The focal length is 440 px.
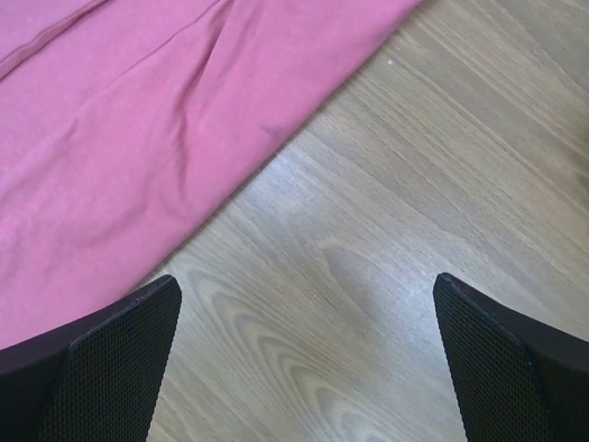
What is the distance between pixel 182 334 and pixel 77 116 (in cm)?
15.9

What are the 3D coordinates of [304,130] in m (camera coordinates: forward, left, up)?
(0.288, -0.007, 0.059)

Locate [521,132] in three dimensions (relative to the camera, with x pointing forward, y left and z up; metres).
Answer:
(0.275, -0.146, 0.057)

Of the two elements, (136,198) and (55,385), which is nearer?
(55,385)

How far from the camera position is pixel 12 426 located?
0.072 meters

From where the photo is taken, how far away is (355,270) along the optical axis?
0.274 meters

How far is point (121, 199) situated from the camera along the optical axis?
28.8 centimetres

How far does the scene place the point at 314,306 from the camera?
0.897ft

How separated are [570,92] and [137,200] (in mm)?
289

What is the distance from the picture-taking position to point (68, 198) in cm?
29.2

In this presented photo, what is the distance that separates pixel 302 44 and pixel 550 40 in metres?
0.165

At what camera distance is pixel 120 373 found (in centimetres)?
10.8

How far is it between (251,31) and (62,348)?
9.90 inches

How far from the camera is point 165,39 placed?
300 millimetres

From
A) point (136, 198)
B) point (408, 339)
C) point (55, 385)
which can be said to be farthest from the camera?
point (136, 198)

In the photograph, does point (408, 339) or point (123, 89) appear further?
point (123, 89)

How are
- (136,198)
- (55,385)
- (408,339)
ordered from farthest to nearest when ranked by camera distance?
(136,198), (408,339), (55,385)

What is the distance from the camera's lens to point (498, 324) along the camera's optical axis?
95 millimetres

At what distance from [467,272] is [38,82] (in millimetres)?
309

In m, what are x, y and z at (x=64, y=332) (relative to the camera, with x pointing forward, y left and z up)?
(0.101, 0.051, -0.025)

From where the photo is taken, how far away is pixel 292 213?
0.282 metres

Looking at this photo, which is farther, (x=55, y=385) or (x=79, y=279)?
(x=79, y=279)

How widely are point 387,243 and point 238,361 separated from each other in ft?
0.387
